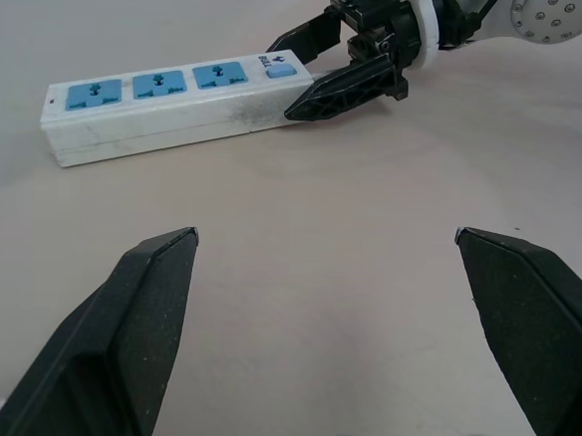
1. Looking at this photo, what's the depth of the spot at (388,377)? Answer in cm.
The depth is 16.1 centimetres.
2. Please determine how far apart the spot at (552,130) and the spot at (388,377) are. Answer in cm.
approx 23.2 centimetres
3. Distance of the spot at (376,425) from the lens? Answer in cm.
14.8 centimetres or so.
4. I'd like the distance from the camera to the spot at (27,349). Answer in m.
Maybe 0.167 metres.
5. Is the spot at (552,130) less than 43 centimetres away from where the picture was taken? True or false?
true
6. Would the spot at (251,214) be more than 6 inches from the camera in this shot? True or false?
true
